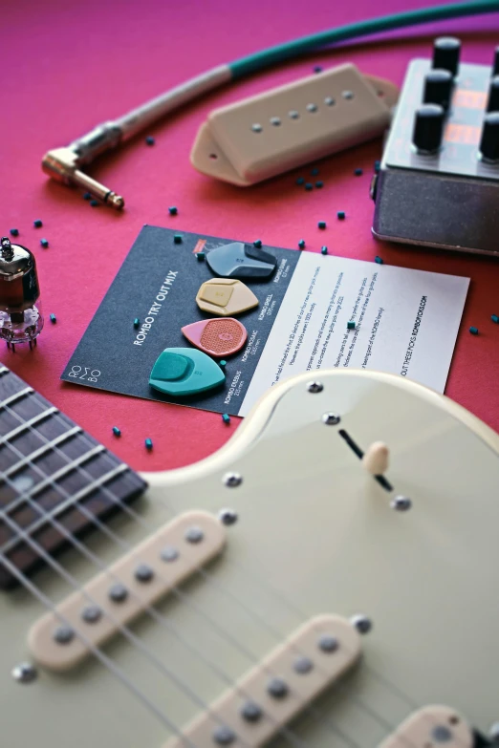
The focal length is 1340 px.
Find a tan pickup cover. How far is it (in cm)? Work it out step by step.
Location: (132, 586)
Edges: (36, 658), (218, 521)
Apparent size = sqrt((218 - 36)^2 + (658 - 521)^2) = 228 px
True size ≈ 7.0 cm
Depth = focal length * true size / apparent size = 1340 * 7.0 / 228 = 41.1 cm
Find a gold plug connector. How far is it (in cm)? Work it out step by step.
Location: (75, 177)
Edges: (46, 154), (122, 206)
Apparent size = sqrt((122 - 46)^2 + (206 - 154)^2) = 92 px
True size ≈ 4.2 cm
Depth = focal length * true size / apparent size = 1340 * 4.2 / 92 = 61.2 cm
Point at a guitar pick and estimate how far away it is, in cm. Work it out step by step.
Location: (184, 372)
Edges: (151, 372), (224, 374)
Apparent size = sqrt((224 - 151)^2 + (374 - 372)^2) = 73 px
True size ≈ 2.8 cm
Depth = focal length * true size / apparent size = 1340 * 2.8 / 73 = 51.4 cm
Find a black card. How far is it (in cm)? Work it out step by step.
Location: (164, 315)
Edges: (61, 376), (296, 264)
Apparent size = sqrt((296 - 61)^2 + (376 - 264)^2) = 260 px
True size ≈ 10.6 cm
Depth = focal length * true size / apparent size = 1340 * 10.6 / 260 = 54.6 cm
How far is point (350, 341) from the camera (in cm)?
53.5
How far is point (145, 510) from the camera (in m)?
0.436
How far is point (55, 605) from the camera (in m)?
0.412
